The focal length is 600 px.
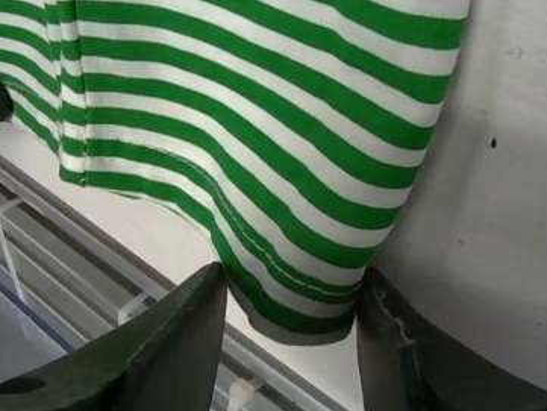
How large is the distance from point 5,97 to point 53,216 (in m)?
0.08

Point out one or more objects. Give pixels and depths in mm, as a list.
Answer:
- fabric (225,9): 133 mm

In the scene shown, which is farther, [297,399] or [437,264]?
[297,399]

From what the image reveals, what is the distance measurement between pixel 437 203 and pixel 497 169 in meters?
0.02

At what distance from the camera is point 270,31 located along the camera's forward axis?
127mm

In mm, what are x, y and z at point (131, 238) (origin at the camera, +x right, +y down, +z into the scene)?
(-52, 12, 223)

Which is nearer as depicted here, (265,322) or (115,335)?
(115,335)

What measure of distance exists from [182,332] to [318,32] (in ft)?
0.21

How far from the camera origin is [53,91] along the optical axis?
7.40 inches

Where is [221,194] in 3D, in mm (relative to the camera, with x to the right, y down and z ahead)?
(-13, -3, 155)

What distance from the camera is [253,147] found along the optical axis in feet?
0.46

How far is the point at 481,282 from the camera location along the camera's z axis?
124 mm

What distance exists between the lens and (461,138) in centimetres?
11.3

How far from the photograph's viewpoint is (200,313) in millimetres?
114

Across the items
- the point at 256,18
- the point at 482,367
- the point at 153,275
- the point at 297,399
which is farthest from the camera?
the point at 153,275

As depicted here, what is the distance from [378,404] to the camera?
9.8cm

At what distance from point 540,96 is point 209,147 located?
0.08 metres

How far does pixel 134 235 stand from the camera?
22.0 cm
